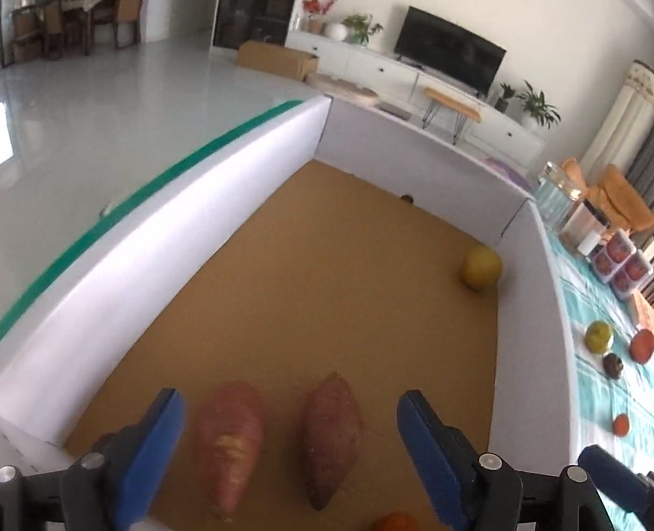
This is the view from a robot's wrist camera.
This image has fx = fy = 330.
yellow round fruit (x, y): (x=483, y=267)
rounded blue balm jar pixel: Not in view
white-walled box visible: YES
